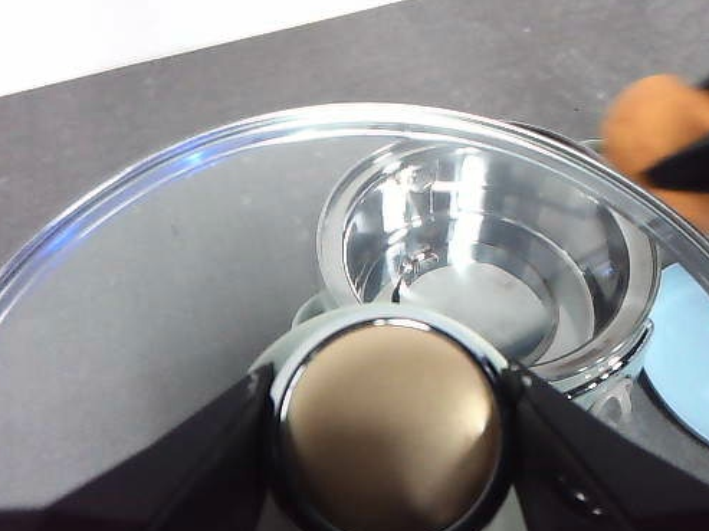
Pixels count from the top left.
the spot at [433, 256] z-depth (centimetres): 56
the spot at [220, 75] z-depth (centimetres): 81
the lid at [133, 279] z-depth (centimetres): 62
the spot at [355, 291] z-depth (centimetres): 44
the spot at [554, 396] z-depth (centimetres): 11
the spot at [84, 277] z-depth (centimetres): 63
